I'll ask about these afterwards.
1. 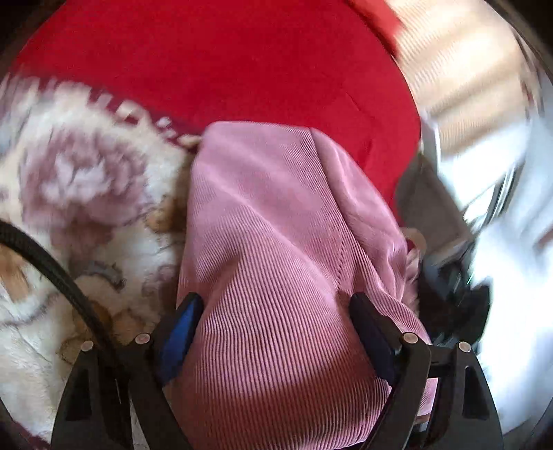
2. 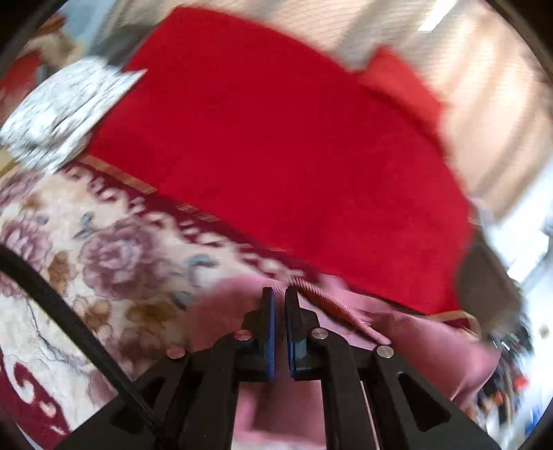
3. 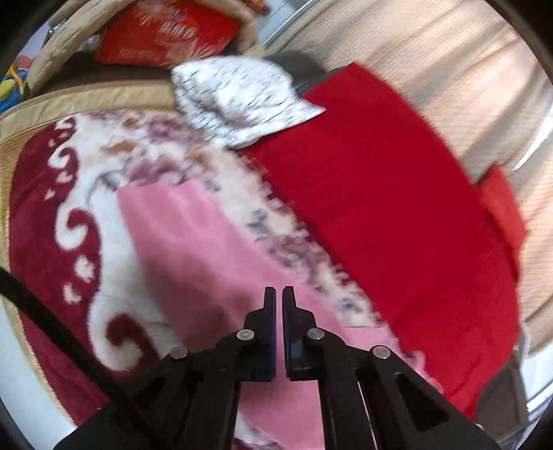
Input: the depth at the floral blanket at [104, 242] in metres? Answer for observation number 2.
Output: 0.195
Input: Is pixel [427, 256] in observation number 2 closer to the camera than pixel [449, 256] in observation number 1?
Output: Yep
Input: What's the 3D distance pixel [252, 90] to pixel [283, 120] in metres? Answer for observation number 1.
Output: 0.085
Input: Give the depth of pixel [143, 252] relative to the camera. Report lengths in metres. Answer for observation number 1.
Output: 0.145
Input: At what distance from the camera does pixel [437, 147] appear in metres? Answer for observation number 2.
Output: 0.483
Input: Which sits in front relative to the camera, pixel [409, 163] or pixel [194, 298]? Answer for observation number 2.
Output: pixel [194, 298]
